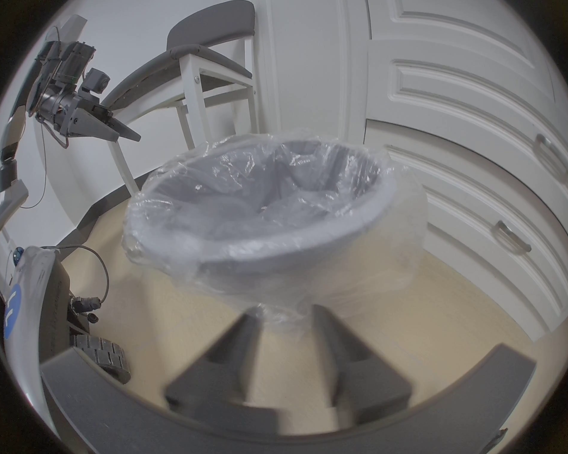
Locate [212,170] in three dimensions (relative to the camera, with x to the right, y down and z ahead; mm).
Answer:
(-82, -66, 164)

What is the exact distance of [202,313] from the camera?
253mm

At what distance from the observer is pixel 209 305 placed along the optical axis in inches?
10.42

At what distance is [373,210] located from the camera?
0.213 ft

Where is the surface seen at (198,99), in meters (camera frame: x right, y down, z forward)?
(-0.156, -0.233, 0.210)

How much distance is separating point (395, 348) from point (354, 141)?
45.0 centimetres

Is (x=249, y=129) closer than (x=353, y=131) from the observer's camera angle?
No

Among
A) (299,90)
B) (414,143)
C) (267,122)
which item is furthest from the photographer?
(267,122)

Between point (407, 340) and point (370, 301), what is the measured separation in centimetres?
10.2

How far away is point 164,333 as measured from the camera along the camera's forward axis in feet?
0.693

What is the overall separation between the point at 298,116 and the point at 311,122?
0.059 meters

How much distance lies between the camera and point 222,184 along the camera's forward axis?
0.172 metres

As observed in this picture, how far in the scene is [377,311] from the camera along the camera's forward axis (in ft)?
0.765

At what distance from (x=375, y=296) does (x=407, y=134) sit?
33.1 cm

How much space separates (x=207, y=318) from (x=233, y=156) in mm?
279

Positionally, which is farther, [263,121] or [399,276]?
[263,121]

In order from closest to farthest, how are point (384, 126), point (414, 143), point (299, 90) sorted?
point (414, 143) → point (384, 126) → point (299, 90)

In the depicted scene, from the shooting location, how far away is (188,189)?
0.498 feet

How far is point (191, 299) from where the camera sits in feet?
0.891

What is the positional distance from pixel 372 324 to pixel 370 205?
259 mm

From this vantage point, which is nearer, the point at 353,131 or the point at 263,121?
the point at 353,131

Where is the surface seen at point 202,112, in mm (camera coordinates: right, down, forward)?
(-153, -215, 227)

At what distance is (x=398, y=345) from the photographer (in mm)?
180
